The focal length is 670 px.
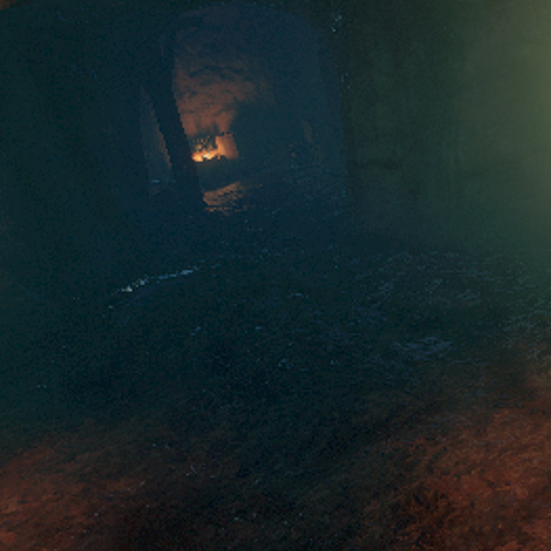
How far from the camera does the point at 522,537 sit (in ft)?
18.3

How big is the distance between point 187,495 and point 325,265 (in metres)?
7.00

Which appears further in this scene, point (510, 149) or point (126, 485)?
point (510, 149)

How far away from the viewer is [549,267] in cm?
1143

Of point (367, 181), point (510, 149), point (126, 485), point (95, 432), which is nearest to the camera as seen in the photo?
point (126, 485)

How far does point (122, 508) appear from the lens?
7.50 metres

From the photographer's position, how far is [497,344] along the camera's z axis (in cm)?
919

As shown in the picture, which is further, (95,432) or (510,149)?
(510,149)

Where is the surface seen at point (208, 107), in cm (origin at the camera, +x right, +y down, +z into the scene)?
(-172, -489, 2348)

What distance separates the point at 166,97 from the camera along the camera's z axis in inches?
724

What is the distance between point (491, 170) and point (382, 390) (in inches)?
253

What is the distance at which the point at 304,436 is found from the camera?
26.1 ft

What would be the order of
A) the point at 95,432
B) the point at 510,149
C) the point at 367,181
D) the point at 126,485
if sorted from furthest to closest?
the point at 367,181 → the point at 510,149 → the point at 95,432 → the point at 126,485

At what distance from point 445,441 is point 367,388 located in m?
1.64

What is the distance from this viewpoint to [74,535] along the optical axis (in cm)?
720

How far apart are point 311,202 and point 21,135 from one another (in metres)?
6.59

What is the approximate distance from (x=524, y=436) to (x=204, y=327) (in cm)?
621

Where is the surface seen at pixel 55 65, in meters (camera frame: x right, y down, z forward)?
(-3.66, -3.50, 14.39)

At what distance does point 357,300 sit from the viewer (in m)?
11.8

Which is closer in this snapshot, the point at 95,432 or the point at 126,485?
the point at 126,485

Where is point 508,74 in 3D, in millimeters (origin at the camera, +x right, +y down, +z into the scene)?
(4363, -3633, 12762)

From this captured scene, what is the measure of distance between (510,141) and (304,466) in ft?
26.4

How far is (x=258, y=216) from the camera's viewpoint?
58.6 ft
